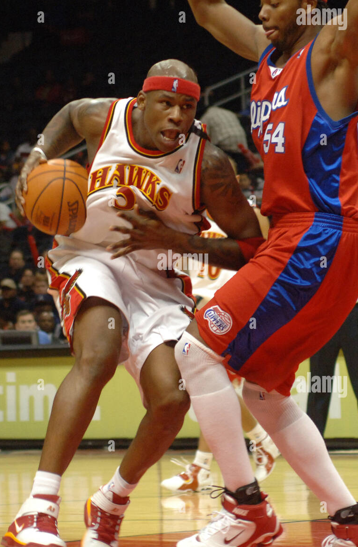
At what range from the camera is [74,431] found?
3109 millimetres

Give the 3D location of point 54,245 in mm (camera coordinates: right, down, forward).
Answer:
(-587, -134, 3849)

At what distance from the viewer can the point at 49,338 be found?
9521 millimetres

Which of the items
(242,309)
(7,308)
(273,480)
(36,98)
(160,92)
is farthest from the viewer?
(36,98)

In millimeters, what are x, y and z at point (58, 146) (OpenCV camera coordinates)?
(-562, -594, 3808)

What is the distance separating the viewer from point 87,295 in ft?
11.0

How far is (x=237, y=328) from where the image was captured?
2.96 m

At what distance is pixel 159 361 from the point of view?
3.43 meters

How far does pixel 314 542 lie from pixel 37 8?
47.9ft

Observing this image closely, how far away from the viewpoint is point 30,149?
13275 millimetres

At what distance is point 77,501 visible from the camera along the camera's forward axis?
5253 millimetres

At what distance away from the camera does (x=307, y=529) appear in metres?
4.02

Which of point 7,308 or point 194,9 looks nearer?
point 194,9

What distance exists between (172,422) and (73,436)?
46 centimetres

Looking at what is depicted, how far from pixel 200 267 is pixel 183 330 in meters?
2.90

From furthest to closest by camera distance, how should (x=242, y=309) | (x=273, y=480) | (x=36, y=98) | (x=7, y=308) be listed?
(x=36, y=98), (x=7, y=308), (x=273, y=480), (x=242, y=309)

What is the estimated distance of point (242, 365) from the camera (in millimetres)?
3006

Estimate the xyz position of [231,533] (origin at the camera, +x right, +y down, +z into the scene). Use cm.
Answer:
(20, 97, 302)

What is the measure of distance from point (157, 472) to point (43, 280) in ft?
13.8

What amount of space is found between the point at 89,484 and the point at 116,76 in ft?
33.6

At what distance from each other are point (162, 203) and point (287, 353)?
96 centimetres

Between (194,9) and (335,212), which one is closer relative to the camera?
(335,212)

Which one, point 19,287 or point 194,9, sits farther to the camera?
point 19,287
